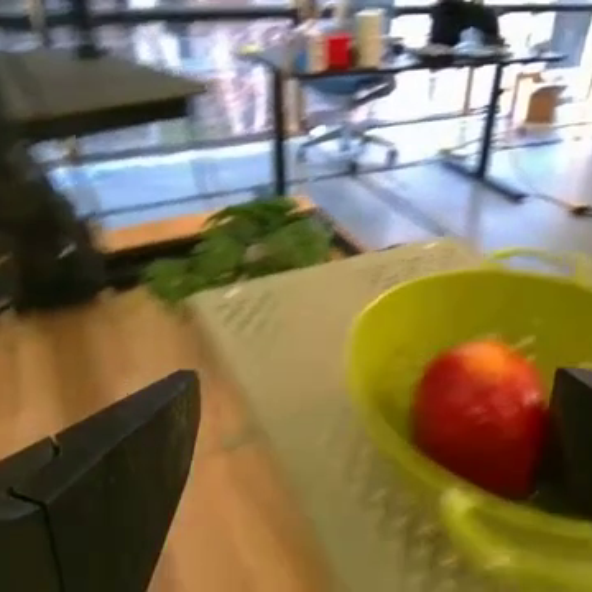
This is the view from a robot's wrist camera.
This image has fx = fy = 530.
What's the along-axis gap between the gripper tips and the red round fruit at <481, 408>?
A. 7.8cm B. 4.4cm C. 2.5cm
A
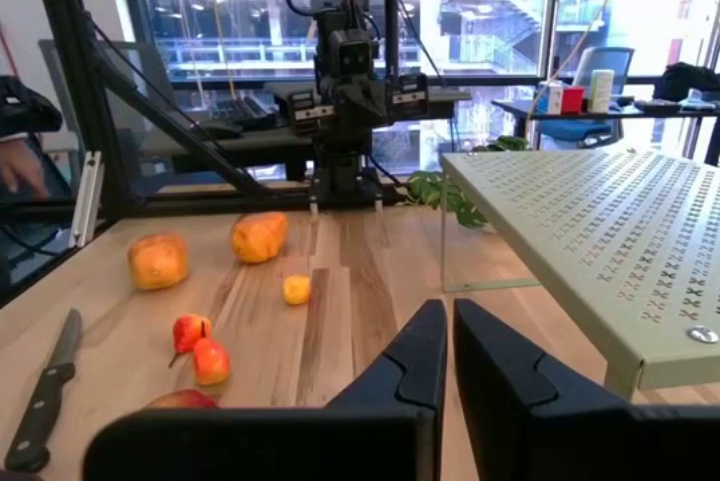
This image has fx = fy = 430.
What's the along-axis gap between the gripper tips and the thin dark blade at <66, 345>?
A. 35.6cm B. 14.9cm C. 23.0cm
C
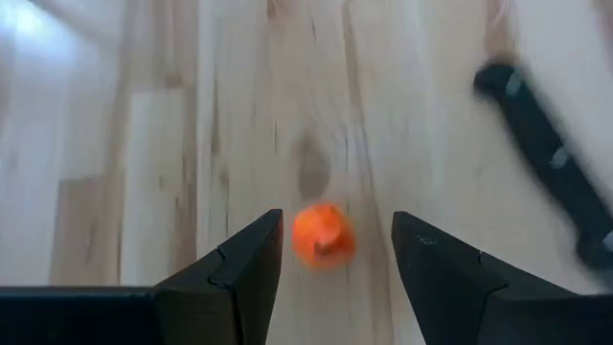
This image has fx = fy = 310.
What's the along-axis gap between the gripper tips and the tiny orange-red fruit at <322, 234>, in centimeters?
1.7cm
